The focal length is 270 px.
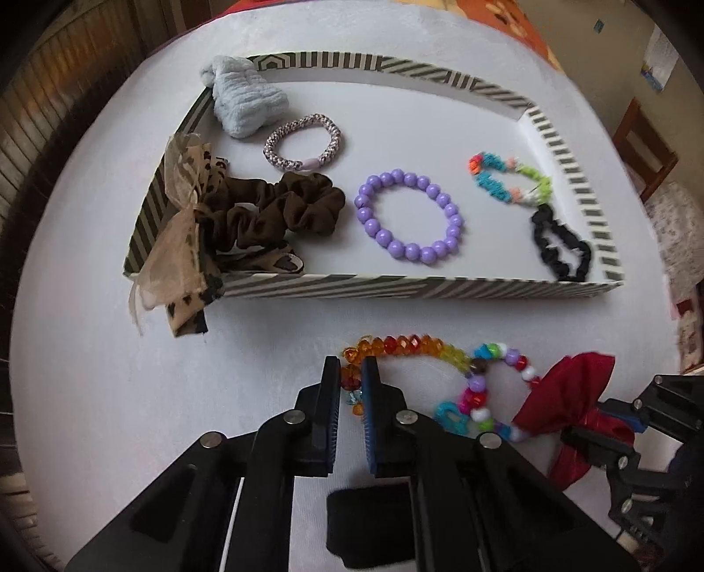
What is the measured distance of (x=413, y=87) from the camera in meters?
0.211

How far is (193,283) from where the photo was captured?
8.3 cm

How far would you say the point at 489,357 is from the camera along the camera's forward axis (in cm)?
13.3

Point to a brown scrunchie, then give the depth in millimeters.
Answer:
(281, 211), 132 millimeters

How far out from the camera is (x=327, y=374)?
0.345 ft

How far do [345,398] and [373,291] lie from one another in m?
0.055

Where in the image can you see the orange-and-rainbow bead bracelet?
(409, 345)

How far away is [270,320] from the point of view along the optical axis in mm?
136

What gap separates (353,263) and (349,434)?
9.1cm

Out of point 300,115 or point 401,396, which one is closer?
point 401,396

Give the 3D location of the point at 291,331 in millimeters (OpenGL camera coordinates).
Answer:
(-31, -19, -135)

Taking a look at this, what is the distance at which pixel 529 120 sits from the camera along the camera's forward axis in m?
0.210

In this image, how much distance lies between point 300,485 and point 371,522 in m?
0.041

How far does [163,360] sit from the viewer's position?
4.80 inches

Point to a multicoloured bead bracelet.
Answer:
(493, 391)

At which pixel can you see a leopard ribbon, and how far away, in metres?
(185,246), 0.090 metres

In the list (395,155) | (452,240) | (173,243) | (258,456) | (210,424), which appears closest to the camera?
(258,456)

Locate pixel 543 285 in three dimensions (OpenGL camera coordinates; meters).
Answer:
(0.105, 0.005, -0.121)

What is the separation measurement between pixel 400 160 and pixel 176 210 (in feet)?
0.507

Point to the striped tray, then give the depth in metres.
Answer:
(396, 288), 0.123 metres

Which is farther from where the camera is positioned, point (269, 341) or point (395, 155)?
point (395, 155)

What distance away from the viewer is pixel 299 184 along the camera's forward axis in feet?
0.449

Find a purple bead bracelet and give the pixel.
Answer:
(409, 218)
